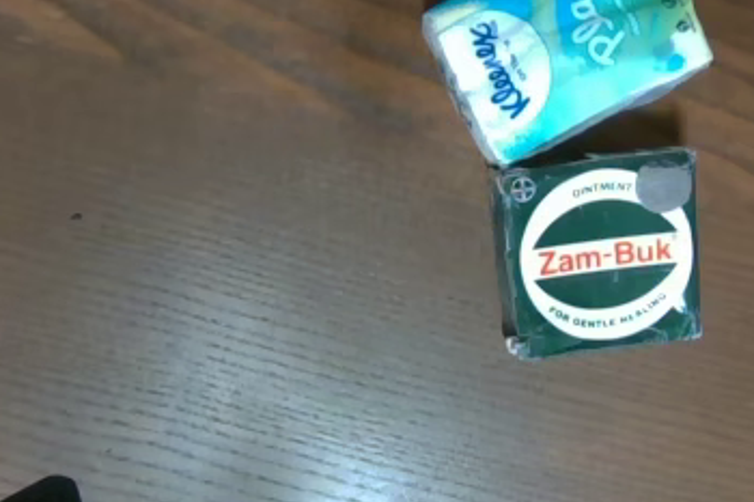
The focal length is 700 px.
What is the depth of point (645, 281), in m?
0.226
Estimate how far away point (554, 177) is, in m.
0.219
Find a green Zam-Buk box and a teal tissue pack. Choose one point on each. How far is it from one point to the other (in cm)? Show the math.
Green Zam-Buk box: pixel (595, 218), depth ~ 22.2 cm
Teal tissue pack: pixel (567, 37), depth ~ 20.2 cm
Difference across the image ~ 5.3 cm
Depth difference = 22.2 - 20.2 = 2.0 cm
Distance = sqrt(difference across the image**2 + depth difference**2) = sqrt(5.3**2 + 2.0**2) = 5.7 cm
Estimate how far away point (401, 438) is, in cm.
26.0
